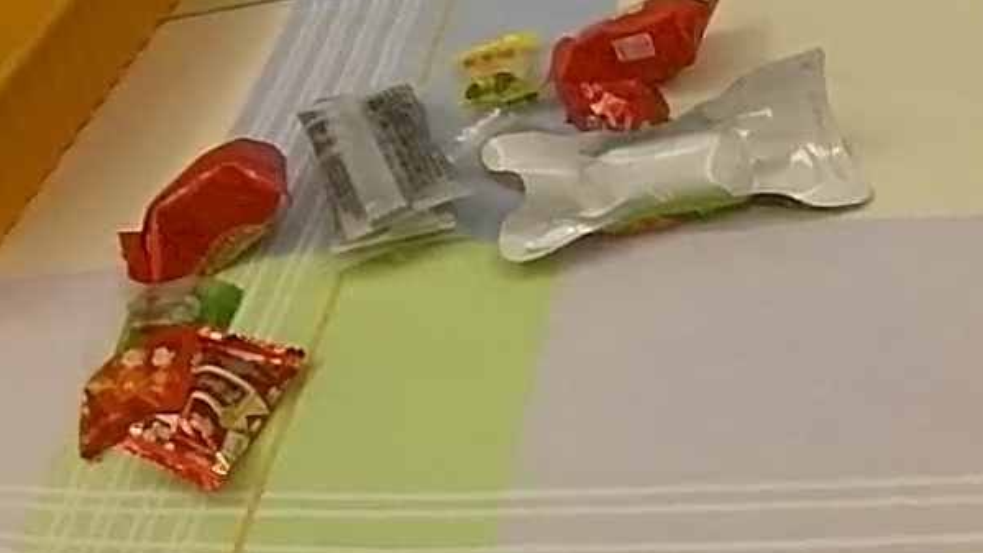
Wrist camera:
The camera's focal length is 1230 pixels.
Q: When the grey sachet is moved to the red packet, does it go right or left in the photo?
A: Left
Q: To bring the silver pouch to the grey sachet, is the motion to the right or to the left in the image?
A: Left
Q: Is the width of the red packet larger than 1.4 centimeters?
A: Yes
